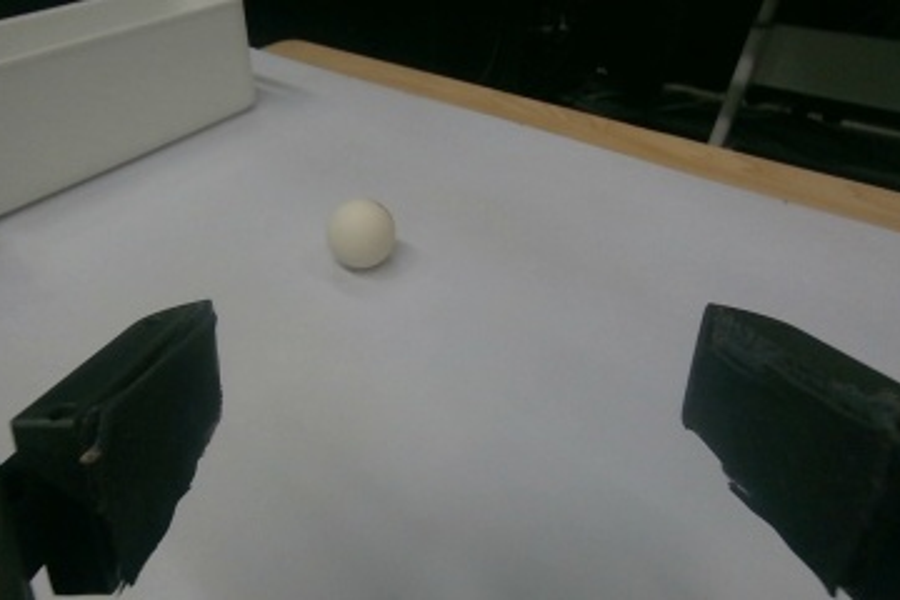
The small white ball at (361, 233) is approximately 37 mm in width.
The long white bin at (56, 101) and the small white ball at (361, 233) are 240 mm apart.
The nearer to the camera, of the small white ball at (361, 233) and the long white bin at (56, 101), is the small white ball.
